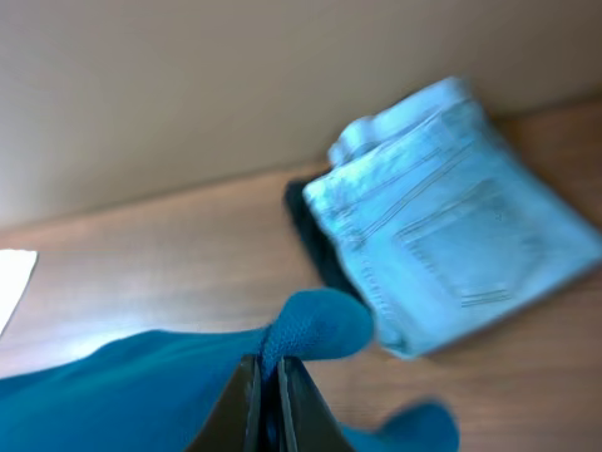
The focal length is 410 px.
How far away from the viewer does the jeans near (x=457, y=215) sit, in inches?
18.6
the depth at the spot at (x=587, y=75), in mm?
536
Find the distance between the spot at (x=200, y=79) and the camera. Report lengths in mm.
471
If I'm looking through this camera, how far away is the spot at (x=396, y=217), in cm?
48.9
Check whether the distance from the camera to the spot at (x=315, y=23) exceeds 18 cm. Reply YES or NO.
YES
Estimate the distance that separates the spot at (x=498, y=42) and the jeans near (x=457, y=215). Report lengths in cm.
20.2
